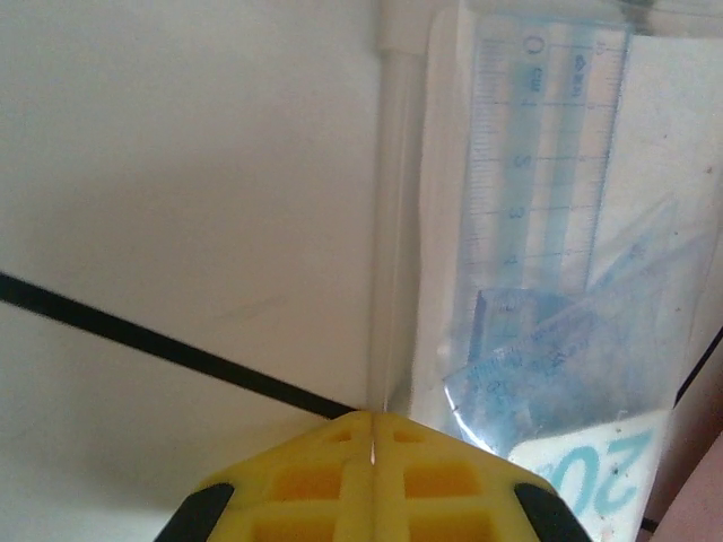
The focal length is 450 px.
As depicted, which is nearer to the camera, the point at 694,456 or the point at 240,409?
the point at 240,409

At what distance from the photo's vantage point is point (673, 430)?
14.4 cm

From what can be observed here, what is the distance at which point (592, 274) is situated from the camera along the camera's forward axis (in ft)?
0.351

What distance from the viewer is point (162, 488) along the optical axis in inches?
3.18

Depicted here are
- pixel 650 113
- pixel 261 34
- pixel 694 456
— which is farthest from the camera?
pixel 694 456

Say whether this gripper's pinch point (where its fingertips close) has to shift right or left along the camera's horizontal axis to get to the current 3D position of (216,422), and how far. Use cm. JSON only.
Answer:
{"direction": "left", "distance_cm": 2.7}

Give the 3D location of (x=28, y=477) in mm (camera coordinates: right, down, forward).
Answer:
(-53, 33, 71)

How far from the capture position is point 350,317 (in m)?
0.085

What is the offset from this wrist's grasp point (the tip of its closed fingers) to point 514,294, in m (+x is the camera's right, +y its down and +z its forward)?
(0.033, -0.030, 0.005)

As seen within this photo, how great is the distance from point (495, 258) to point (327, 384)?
0.043 m

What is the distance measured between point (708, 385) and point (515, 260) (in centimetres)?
10.2

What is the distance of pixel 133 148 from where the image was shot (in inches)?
2.48

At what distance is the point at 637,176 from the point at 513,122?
0.040 m

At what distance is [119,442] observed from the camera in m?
0.075

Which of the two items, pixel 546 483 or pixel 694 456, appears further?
pixel 694 456

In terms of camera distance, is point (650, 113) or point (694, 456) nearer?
point (650, 113)

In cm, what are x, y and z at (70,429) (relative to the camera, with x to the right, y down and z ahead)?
(-4.7, 2.5, 7.1)

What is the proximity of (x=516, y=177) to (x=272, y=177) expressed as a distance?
0.161 feet

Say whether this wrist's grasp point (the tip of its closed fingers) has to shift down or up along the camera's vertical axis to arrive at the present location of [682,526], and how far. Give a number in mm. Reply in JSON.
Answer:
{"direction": "down", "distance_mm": 51}

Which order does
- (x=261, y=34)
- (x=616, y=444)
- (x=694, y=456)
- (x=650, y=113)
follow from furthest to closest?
(x=694, y=456), (x=616, y=444), (x=650, y=113), (x=261, y=34)

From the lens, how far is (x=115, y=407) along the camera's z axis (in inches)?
2.88

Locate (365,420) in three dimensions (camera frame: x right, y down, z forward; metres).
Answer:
(0.001, 0.028, 0.085)

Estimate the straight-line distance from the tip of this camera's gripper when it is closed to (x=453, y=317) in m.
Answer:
0.031

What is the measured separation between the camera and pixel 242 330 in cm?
7.7

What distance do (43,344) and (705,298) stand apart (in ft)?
0.530

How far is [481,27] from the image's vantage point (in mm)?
78
